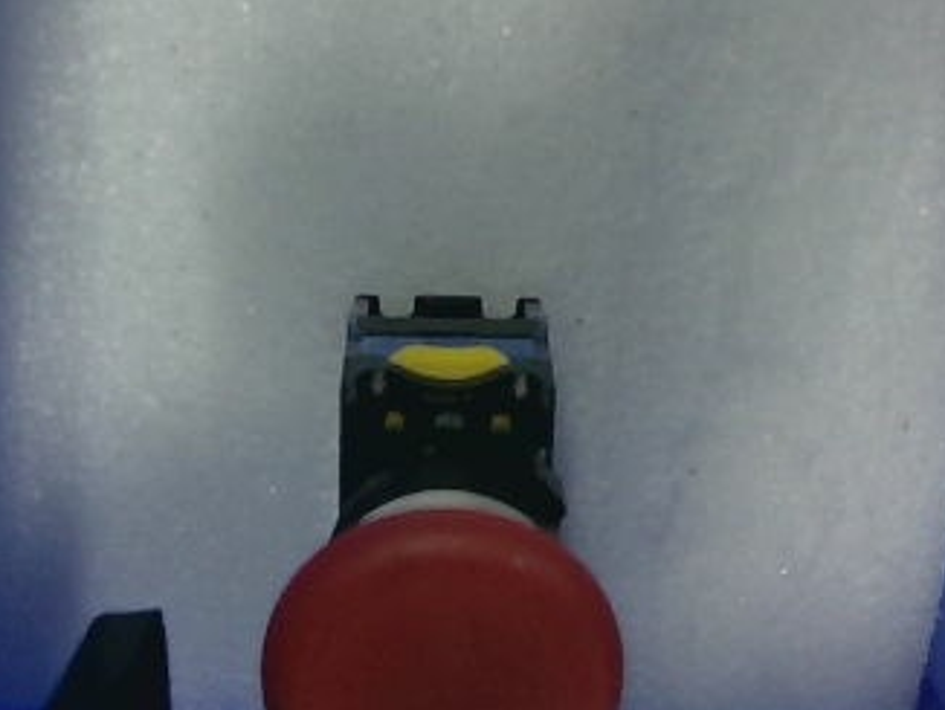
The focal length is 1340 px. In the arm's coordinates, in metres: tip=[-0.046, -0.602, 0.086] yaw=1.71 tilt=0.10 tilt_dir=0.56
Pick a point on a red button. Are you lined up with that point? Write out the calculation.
Red button: pixel (442, 647)
Where the gripper would land: (564, 643)
Error right in the image ≈ -0.014 m
Error up in the image ≈ 0.013 m
Image right, in the arm's axes = (cos(yaw), sin(yaw)) = (cos(1.71), sin(1.71)) = (-0.139, 0.990)
Image up, in the arm's axes = (-sin(yaw), cos(yaw)) = (-0.990, -0.139)
Move = error right × image right + error up × image up = -0.014 × (-0.139, 0.990) + 0.013 × (-0.990, -0.139) = (-0.011, -0.016) m
New position = tip + move = (-0.046, -0.602) + (-0.011, -0.016) = (-0.057, -0.618) m
Distance to move = √((-0.011)² + (-0.016)²) = 0.019 m
Lined up (within 0.02 m)? 0.019 < 0.02, so yes
